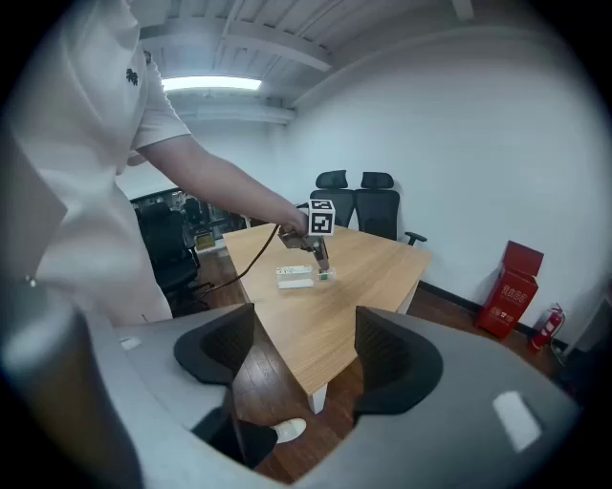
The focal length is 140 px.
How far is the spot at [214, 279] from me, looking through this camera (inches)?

Somewhere near 60.3 in.

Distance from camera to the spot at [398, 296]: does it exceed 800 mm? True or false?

false

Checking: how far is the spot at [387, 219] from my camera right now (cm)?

The spot at [387, 219] sits about 119.7 cm away.

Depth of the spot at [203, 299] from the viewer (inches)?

Looks like 47.6 in.

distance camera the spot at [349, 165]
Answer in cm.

That's 148.3 cm.

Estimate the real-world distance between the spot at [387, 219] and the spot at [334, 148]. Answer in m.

roughly 1.081 m

